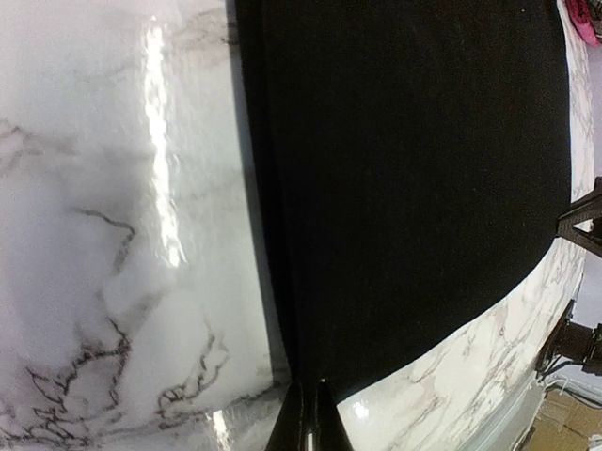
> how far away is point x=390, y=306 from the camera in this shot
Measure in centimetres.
It's about 11.4 centimetres away.
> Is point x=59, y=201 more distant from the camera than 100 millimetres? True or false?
False.
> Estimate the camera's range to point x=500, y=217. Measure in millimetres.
About 156 millimetres from the camera.
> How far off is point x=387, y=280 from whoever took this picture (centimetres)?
It's about 11.0 centimetres away.
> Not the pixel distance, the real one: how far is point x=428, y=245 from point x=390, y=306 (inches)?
Somewhere around 1.1 inches.
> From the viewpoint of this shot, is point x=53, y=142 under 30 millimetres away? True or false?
False.
